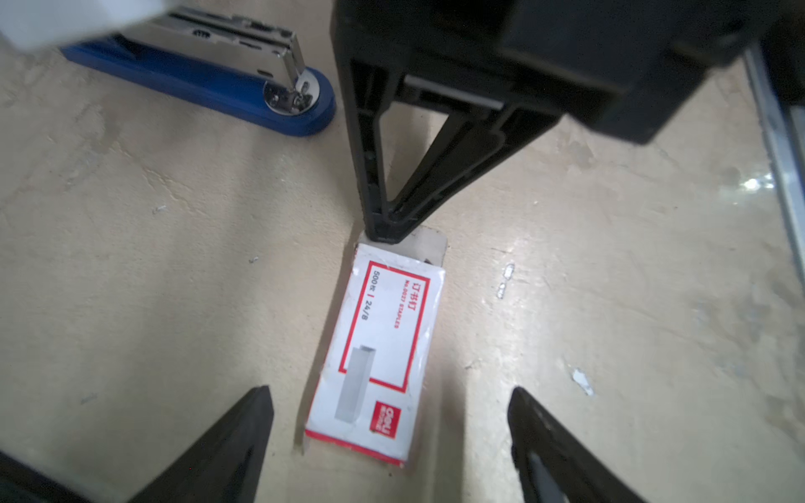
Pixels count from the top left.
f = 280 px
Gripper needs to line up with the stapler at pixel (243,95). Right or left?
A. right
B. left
B
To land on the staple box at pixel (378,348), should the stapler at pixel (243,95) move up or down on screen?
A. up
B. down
B
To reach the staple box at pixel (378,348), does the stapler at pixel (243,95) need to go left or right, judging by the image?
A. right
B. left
A
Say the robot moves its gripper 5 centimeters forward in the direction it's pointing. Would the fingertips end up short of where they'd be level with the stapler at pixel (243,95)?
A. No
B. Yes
B
